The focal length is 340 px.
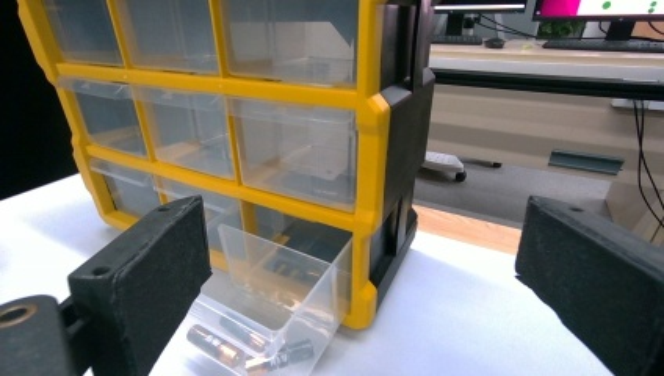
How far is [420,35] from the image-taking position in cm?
24.6

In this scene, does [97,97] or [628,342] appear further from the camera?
[97,97]

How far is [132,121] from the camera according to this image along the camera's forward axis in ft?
1.157

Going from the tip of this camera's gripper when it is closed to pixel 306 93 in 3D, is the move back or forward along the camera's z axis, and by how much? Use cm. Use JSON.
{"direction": "forward", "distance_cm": 12.0}

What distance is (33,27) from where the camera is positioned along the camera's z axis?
348 millimetres

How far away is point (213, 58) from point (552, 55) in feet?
4.094

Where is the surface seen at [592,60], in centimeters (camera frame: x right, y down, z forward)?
(80.5, -39.3, 104.0)

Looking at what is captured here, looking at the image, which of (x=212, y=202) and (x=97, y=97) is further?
(x=97, y=97)

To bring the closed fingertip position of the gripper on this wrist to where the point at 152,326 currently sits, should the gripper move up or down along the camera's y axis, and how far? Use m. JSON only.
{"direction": "down", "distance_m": 0.022}

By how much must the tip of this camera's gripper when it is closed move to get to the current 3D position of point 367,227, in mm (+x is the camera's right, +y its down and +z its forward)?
(17, 23, 135)

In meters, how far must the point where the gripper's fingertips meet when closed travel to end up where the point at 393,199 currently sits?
0.169

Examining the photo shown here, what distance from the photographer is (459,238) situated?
464mm

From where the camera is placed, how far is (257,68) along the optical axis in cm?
25.3

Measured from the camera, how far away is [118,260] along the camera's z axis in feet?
0.210

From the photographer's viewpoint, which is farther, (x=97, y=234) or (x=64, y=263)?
(x=97, y=234)

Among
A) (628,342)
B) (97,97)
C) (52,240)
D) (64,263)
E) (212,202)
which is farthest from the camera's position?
(52,240)

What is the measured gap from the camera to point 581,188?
5.943 ft

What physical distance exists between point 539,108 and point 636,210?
58.9 centimetres

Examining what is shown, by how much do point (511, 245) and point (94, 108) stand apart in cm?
53.5

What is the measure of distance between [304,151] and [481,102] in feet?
4.043

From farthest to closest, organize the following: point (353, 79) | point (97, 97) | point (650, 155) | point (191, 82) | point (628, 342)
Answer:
1. point (650, 155)
2. point (97, 97)
3. point (191, 82)
4. point (353, 79)
5. point (628, 342)

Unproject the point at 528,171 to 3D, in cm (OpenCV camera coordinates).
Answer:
(116.4, -9.5, 200.0)

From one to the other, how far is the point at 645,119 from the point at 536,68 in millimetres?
434

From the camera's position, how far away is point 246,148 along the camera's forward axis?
289 millimetres

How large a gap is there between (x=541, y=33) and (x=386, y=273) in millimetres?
1924

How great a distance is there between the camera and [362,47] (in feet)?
0.650

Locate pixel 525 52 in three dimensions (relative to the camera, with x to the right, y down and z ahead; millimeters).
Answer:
(692, -482, 1205)
